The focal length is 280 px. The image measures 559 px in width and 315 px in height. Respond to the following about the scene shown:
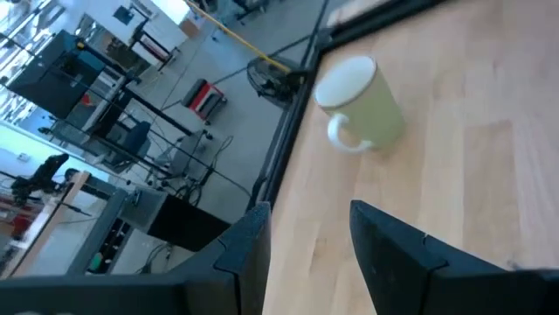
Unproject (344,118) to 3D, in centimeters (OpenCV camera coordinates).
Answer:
(8.2, -5.5, 37.0)

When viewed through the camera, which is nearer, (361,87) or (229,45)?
(361,87)

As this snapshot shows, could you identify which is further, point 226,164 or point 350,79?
point 226,164

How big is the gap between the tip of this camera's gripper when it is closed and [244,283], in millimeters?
49

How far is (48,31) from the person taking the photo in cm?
409.0

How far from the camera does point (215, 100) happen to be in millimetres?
3265

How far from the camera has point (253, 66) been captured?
1.76 metres

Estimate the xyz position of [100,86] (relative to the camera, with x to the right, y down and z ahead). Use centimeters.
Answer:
(-161.3, -66.1, 249.9)

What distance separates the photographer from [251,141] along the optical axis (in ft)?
7.96

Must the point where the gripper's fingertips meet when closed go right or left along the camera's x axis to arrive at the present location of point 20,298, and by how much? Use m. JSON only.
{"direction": "left", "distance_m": 0.043}

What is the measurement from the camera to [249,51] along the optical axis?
3704 millimetres

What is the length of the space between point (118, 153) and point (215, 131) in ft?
3.30

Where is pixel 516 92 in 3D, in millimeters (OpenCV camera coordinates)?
(285, -83, 339)

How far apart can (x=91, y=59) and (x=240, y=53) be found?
6.370 feet

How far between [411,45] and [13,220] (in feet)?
7.30

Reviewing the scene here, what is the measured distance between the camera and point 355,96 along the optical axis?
347 millimetres

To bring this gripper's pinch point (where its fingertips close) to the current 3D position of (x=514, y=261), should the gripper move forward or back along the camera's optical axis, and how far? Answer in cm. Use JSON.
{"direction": "forward", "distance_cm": 14.9}

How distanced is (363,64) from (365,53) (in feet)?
0.79

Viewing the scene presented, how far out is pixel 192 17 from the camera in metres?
5.63

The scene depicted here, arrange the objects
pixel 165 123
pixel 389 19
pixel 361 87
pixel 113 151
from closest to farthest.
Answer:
1. pixel 361 87
2. pixel 389 19
3. pixel 113 151
4. pixel 165 123

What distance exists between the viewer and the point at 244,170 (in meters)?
2.27

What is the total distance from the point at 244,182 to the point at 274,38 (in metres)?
2.00

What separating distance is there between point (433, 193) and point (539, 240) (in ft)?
0.34

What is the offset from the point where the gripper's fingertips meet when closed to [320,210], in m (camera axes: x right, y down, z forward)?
(0.051, 0.058, 0.330)

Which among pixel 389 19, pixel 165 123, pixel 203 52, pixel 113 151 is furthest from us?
pixel 203 52

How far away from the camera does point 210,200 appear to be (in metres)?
2.35

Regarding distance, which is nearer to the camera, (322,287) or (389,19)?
(322,287)
